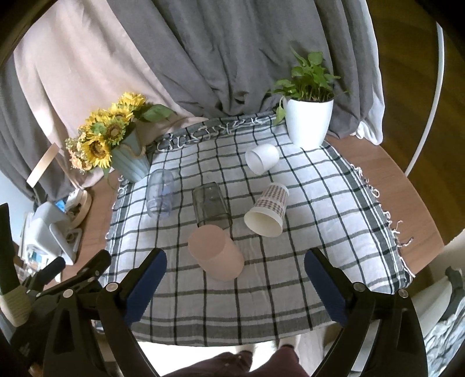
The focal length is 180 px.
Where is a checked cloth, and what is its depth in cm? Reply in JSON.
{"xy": [333, 212], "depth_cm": 34.3}
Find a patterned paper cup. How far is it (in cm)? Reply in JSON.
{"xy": [260, 214], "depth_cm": 32.2}
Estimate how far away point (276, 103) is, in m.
0.559
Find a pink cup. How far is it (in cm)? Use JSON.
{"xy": [214, 250], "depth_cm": 23.5}
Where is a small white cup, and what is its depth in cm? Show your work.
Position in the image: (262, 157)
Edge pixels: (256, 146), (268, 169)
Size in pixels = sqrt((268 - 256)^2 + (169 - 146)^2) = 26 px
True size ≈ 6.3 cm
Distance = focal length * true size / size in pixels = 180 * 6.3 / 26 = 43.6 cm
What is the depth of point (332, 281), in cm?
7.0
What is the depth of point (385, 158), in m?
0.407
